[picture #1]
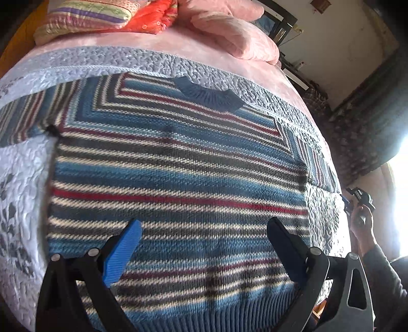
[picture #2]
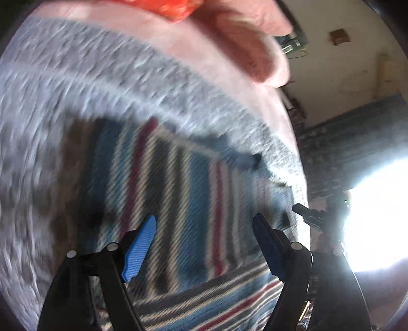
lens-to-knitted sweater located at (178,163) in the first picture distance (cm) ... 24
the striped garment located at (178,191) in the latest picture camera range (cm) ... 17
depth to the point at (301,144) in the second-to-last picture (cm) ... 45
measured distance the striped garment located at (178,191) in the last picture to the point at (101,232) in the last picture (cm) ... 9
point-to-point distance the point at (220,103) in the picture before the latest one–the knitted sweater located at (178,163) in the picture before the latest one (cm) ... 20
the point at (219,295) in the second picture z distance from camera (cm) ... 17
